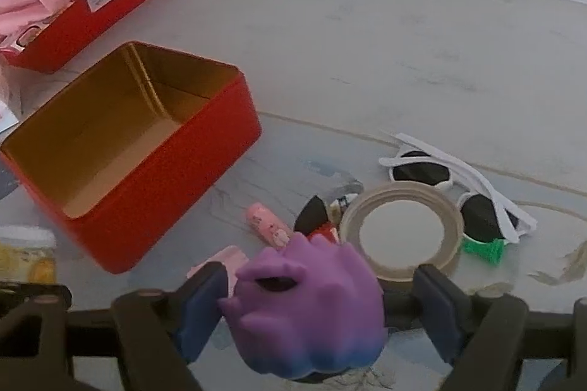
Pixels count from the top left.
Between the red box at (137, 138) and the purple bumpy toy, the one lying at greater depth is the red box.
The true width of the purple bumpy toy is 4.2 centimetres.
